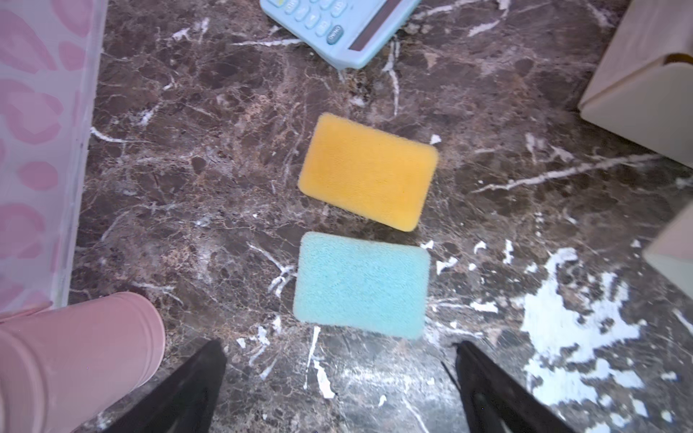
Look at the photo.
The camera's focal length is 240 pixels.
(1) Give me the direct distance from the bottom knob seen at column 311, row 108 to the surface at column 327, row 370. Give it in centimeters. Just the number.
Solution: no bottom knob in this image
(2) What is the depth value of the teal sponge? Give it in centimeters. Just the number.
Solution: 20.3
(3) So how far is the surface at column 453, row 153 from the calculator seen at column 338, row 26? Give it in centimeters. Just the number.
Solution: 15.1
(4) Check whether the camera can see a pink cup. (yes/no)
Solution: yes
(5) Give me the range from the camera to the yellow sponge. Give it in centimeters. Just the number.
Solution: 20.7
(6) Please report the distance between the lens and the surface at column 227, row 412. Give it in centimeters. Just the number.
Solution: 23.4
